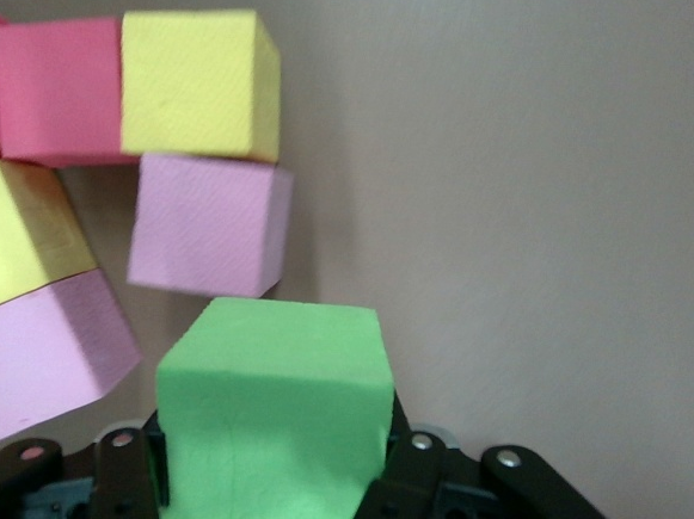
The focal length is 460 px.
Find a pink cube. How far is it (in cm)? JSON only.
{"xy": [210, 223], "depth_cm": 20.7}
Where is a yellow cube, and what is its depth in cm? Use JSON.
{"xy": [198, 80], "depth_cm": 19.8}
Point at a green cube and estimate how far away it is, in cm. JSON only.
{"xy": [276, 406], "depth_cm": 11.5}
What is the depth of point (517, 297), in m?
0.253
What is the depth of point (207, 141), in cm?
20.0
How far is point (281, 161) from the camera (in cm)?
25.9
